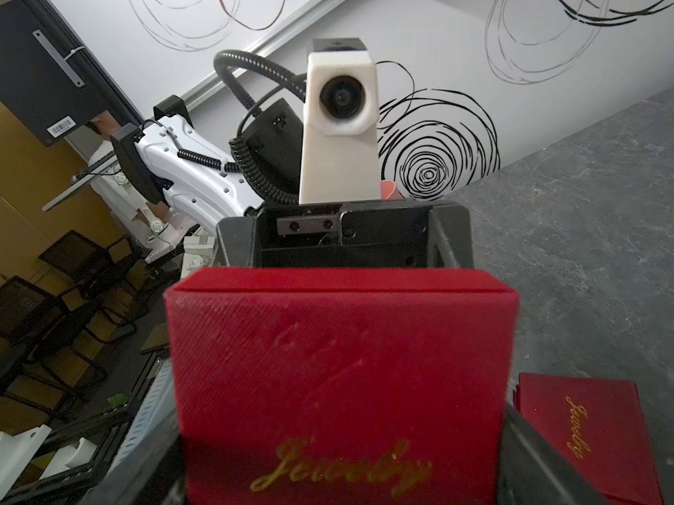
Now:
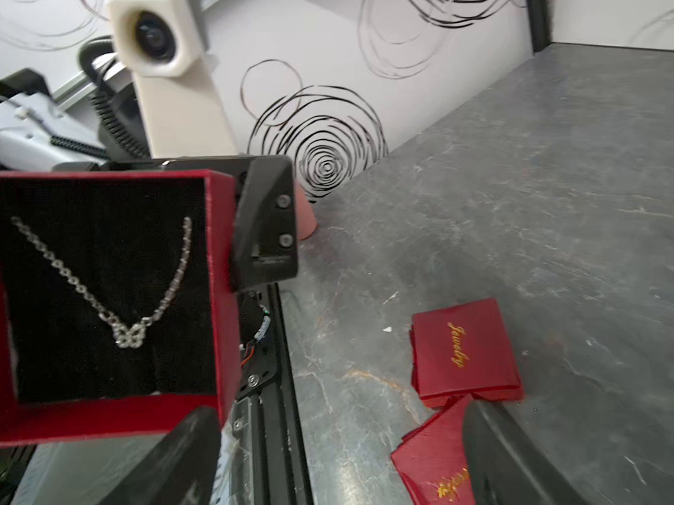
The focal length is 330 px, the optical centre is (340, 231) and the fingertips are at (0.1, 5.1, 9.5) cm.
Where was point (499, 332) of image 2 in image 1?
[637, 430]
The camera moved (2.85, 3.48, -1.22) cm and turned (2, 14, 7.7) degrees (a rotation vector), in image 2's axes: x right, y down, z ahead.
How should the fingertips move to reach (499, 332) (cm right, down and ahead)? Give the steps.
Match in image 1: (637, 430)
Lens distortion: small, but non-square pixels can throw off triangulation
Depth ≈ 30.2 cm
Right of the camera ≈ 14.6 cm
Down from the camera ≈ 8.7 cm
From the fingertips = (right, down, depth) − fingertips = (14.6, 8.7, 30.2) − (0.1, 5.1, 9.5) = (14.5, 3.6, 20.7) cm
Between the fingers? no
